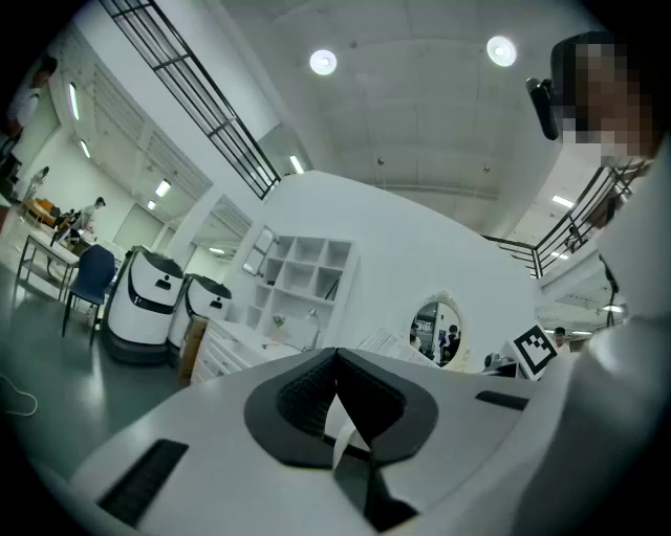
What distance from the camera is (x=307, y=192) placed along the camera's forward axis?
2556mm

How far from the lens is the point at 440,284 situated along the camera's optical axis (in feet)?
4.29

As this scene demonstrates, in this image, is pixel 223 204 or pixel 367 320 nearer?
pixel 367 320

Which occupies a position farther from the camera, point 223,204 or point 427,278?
point 223,204

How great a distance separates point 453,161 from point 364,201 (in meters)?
3.91

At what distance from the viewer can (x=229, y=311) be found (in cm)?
194.7

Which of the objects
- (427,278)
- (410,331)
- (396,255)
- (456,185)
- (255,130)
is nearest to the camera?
(410,331)

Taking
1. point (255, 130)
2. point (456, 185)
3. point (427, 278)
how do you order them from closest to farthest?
point (427, 278), point (255, 130), point (456, 185)

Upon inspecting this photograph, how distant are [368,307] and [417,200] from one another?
4617mm

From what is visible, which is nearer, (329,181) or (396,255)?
(396,255)

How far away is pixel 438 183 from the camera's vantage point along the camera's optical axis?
4162 millimetres

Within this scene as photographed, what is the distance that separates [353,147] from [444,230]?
4.26 meters

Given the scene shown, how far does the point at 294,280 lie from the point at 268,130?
3501 millimetres

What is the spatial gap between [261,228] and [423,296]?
177.3 centimetres

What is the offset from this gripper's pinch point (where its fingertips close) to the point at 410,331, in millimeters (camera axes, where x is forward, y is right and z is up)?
(1117, 643, -477)

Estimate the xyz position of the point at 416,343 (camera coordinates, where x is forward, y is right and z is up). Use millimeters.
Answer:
(1186, 701, -635)

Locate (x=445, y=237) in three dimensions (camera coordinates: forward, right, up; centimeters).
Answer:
(148.1, 118.8, 34.9)

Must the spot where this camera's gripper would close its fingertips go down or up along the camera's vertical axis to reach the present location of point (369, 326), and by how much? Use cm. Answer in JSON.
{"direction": "down", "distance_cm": 45.1}

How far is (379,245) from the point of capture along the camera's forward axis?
5.467ft

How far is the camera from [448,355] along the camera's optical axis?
1081mm

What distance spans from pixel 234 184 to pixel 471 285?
3.45 meters

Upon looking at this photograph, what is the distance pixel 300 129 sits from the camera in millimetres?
3136

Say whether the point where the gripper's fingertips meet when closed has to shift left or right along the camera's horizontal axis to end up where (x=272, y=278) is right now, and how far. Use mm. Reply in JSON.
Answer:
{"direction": "left", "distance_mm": 768}

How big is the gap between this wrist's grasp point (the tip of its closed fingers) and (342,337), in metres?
1.37

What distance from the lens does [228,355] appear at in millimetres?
753

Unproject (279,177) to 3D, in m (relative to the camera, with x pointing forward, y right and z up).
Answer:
(3.164, -1.232, 2.080)

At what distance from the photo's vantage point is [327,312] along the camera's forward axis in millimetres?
1518
